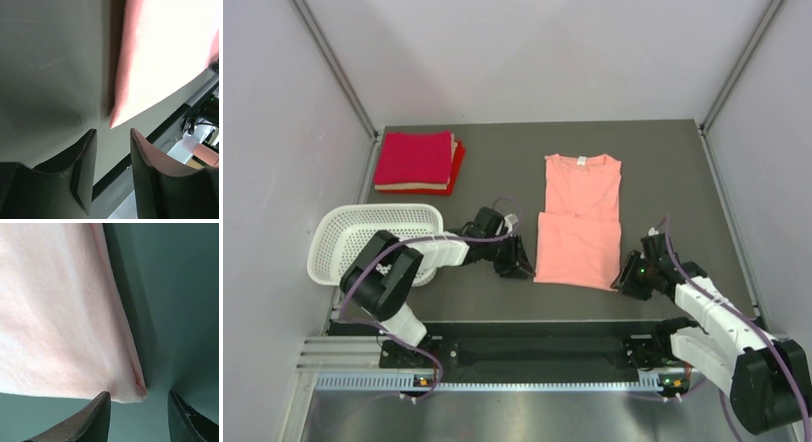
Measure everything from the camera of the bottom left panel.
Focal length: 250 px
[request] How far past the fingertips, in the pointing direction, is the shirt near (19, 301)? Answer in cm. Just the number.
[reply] 4.9
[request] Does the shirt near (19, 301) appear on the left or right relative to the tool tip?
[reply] left
